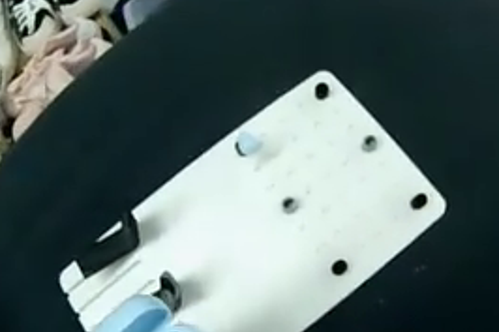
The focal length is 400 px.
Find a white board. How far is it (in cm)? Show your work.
Pixel: (250, 259)
Edges: (188, 167), (312, 323)
Size in pixels = √((312 − 188)² + (323 − 167)²) = 199 px
Real size ≈ 16.0 cm
Distance from the camera = focal length × real size ÷ size in pixels = 400 × 16.0 ÷ 199 = 32.2 cm
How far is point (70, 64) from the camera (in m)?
0.548
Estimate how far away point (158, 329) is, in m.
0.157
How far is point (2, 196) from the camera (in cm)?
33.0
